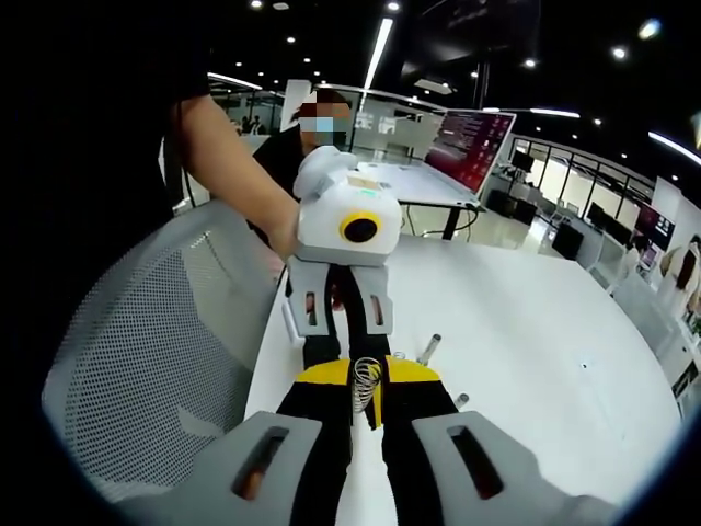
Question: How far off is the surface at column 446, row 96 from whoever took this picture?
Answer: 176.6 inches

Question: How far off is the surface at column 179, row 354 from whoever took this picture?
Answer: 6.5 inches

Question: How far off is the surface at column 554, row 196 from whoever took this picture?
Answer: 159.2 inches

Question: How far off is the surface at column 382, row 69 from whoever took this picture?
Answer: 157.2 inches

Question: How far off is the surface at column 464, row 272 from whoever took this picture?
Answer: 20.2 inches

